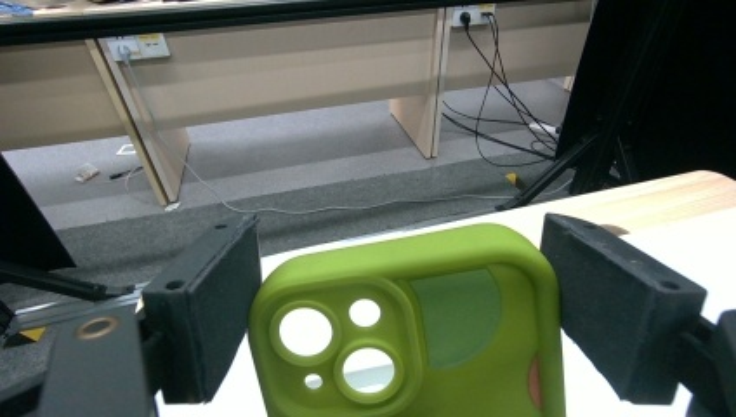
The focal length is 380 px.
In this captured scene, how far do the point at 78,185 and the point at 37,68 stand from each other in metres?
0.721

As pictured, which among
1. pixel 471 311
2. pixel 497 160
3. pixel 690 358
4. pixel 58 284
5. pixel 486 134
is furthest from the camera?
pixel 486 134

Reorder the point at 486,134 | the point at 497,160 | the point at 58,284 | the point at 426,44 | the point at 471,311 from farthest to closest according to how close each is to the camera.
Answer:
the point at 486,134 → the point at 497,160 → the point at 426,44 → the point at 58,284 → the point at 471,311

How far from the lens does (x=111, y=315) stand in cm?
6.4

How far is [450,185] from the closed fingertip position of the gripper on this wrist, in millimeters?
1588

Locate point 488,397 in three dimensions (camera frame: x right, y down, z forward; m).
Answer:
(0.029, 0.045, 0.091)

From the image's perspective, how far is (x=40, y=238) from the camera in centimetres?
112.6

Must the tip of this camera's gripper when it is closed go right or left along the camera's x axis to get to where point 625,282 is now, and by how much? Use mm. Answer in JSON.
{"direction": "right", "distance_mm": 39}

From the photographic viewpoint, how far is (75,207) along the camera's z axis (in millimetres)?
1622

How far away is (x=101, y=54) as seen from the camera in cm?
123.0

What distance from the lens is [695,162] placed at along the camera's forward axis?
110.8 centimetres

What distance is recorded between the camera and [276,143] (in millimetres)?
2023

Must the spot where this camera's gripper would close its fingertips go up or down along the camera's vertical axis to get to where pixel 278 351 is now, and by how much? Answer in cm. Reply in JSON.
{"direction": "down", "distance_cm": 2.7}

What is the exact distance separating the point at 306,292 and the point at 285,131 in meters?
2.153

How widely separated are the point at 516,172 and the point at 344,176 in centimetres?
78.3

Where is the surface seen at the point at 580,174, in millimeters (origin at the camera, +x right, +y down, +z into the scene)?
(820, -133, 1440)

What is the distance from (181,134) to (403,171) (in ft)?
3.754

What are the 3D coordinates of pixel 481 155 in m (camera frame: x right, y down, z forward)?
(0.558, -0.263, 1.839)

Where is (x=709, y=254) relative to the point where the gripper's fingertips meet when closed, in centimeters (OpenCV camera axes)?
(36.1, 4.2, 29.2)

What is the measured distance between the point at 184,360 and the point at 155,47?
1506mm

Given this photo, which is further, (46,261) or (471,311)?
(46,261)

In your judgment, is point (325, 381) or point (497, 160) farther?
point (497, 160)

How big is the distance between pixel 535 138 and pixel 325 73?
3.697 feet

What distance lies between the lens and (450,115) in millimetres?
2181

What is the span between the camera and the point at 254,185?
172.5 cm

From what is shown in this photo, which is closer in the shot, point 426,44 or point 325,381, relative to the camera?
point 325,381

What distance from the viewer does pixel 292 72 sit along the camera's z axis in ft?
4.908
